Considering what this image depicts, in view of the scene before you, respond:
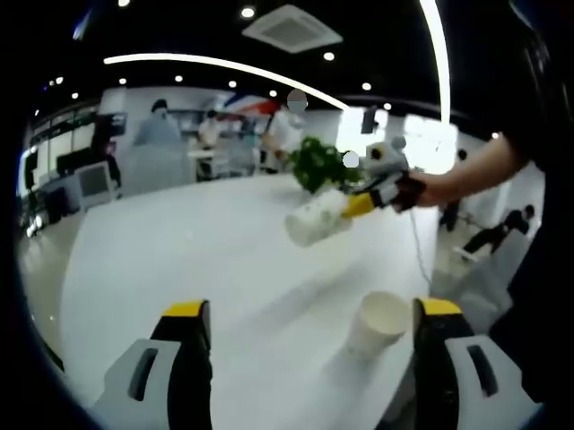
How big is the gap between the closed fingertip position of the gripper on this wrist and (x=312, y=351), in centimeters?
18.8

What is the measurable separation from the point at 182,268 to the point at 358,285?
0.399m

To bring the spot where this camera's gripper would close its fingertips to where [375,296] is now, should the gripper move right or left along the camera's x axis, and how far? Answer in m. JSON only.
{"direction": "right", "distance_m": 0.092}

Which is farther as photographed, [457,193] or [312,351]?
[457,193]

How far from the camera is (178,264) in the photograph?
1.182ft

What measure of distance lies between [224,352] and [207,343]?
19.6cm

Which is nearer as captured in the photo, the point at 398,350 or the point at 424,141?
the point at 398,350

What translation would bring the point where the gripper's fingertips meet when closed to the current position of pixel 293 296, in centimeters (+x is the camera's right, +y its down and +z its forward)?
(-2.2, 9.6, 22.5)

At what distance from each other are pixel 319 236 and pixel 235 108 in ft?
18.257

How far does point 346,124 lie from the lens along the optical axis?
492.6cm

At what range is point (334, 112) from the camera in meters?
5.021

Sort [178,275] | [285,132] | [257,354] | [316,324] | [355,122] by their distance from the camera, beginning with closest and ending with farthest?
1. [257,354]
2. [316,324]
3. [178,275]
4. [285,132]
5. [355,122]

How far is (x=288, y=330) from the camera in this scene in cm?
27.3

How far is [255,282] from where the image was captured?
0.367m

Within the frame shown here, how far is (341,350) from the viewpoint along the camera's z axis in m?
0.244

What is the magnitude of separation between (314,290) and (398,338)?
216mm

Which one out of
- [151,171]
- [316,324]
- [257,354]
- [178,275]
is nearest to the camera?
[257,354]

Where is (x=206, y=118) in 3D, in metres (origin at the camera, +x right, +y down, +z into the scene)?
(-2.573, -2.624, 3.926)

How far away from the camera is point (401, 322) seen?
0.604 ft

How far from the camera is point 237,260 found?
1.389 feet

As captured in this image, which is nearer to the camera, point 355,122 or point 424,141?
point 424,141

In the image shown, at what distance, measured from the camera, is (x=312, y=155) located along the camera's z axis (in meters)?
0.771

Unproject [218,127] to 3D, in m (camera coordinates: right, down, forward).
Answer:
(-2.315, -2.437, 4.208)

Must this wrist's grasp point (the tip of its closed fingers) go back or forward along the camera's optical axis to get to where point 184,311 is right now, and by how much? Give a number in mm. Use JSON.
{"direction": "back", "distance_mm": 44}

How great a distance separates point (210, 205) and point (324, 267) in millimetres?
530

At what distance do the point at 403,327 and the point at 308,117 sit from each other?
630.0 centimetres

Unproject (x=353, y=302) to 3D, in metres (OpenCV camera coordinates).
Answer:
(0.095, 0.164, 0.349)
